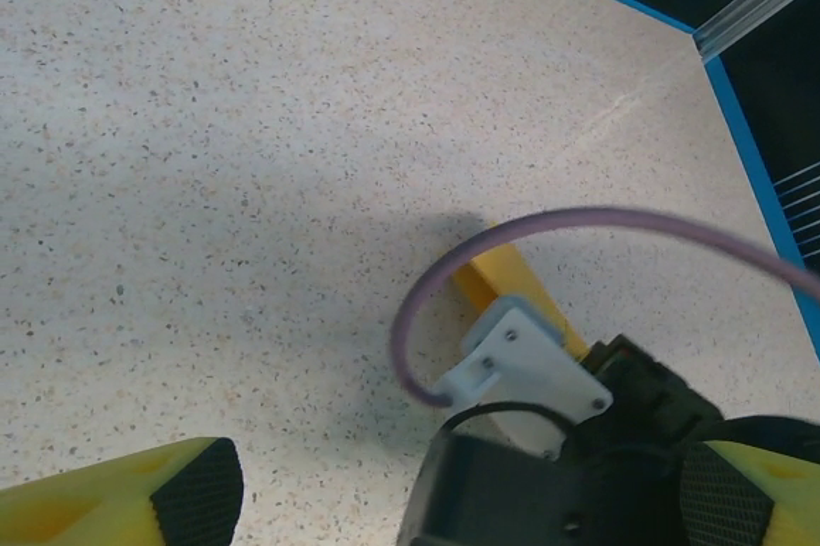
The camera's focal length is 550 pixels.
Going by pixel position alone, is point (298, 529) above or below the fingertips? In the picture, point (298, 529) is below the fingertips.
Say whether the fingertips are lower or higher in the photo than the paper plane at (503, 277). In the photo, the fingertips appear lower than the paper plane at (503, 277).
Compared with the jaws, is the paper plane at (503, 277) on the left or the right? The paper plane at (503, 277)? right.
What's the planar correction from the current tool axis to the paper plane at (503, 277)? Shift 2.7 cm to the right and 10.1 cm down.
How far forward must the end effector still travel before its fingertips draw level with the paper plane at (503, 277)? Roughly 25.6 cm ahead of the tips.
